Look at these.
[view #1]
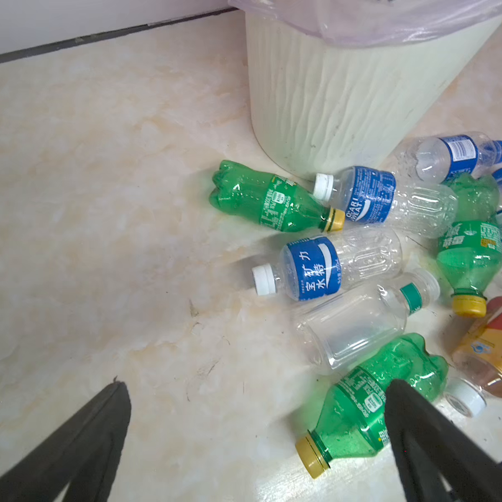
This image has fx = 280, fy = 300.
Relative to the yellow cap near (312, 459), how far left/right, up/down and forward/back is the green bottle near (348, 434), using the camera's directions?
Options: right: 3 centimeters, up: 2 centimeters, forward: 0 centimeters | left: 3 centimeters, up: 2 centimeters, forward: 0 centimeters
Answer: right: 3 centimeters, up: 2 centimeters, forward: 0 centimeters
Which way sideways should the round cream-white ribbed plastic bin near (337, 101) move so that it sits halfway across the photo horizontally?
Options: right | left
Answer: left
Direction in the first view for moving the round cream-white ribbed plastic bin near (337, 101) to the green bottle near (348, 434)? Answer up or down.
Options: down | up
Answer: down
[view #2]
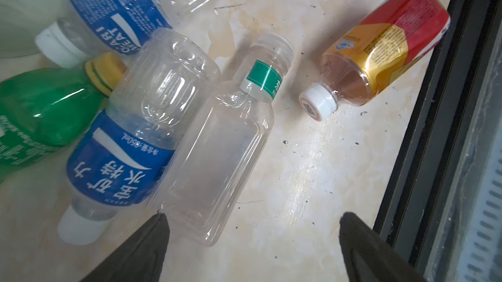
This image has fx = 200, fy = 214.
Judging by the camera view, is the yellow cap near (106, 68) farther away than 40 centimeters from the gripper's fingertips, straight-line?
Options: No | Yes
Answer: No
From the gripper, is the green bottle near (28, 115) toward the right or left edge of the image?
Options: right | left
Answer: left
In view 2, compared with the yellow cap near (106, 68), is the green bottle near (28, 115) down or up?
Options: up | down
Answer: down
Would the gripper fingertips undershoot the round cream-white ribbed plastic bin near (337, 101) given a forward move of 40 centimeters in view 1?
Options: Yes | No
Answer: No
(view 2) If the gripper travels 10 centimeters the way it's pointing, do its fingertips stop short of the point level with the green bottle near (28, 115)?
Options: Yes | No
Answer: No
